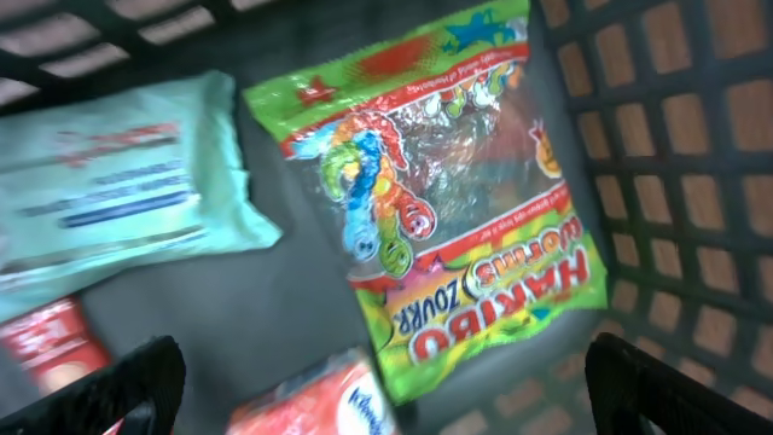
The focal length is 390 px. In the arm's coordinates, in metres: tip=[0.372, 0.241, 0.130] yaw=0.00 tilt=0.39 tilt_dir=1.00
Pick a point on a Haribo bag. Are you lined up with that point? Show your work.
Haribo bag: at (459, 206)
Spot straight below the gripper: (342, 263)
Error right in the image ≈ 0.054 m
Error up in the image ≈ 0.028 m
Image right, in the arm's axes = (cos(yaw), sin(yaw)) = (cos(0.00), sin(0.00)) = (1.000, 0.000)
Image up, in the arm's axes = (-sin(yaw), cos(yaw)) = (0.000, 1.000)
Move = error right × image right + error up × image up = 0.054 × (1.000, 0.000) + 0.028 × (0.000, 1.000) = (0.054, 0.028) m
New position = tip + move = (0.372, 0.241) + (0.054, 0.028) = (0.426, 0.269) m
Distance to move = √(0.054² + 0.028²) = 0.061 m
Lined up (within 0.02 m)? 0.061 ≥ 0.02, so no
